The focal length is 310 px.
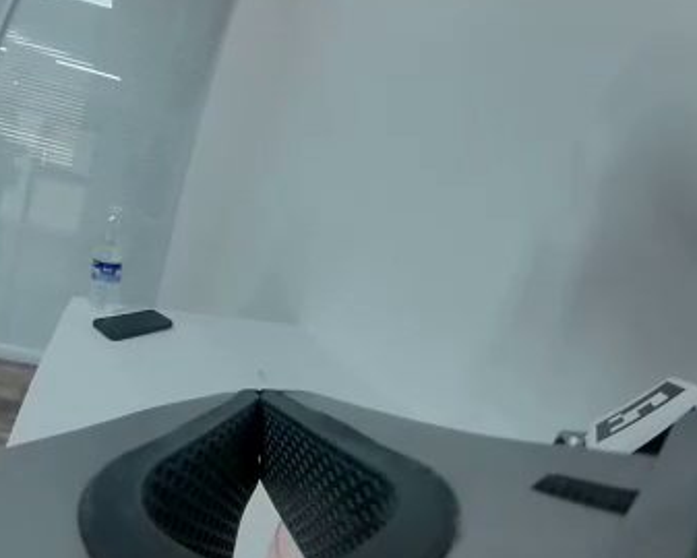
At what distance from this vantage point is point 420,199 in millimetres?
675

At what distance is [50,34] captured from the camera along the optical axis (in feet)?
2.337

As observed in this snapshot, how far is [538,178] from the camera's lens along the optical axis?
1.623ft

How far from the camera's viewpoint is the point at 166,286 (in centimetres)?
139.5

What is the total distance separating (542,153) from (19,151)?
1816 mm

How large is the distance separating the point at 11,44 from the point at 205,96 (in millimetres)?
1013

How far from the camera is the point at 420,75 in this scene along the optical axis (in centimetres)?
68.9

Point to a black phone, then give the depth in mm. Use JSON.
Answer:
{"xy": [133, 325], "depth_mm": 492}

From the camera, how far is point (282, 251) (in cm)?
107.9

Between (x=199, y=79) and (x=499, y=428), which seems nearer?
(x=499, y=428)

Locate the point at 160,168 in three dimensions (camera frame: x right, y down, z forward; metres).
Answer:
(-0.886, -0.530, 1.242)

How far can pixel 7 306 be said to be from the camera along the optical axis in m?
0.934

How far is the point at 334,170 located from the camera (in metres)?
0.914

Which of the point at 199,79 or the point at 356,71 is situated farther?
the point at 199,79

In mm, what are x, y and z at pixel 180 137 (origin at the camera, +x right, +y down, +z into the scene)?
(-791, -693, 1260)

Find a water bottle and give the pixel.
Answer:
[110, 265]

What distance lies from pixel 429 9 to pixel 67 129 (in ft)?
4.946

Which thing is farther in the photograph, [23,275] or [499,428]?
[23,275]

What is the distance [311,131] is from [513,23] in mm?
727
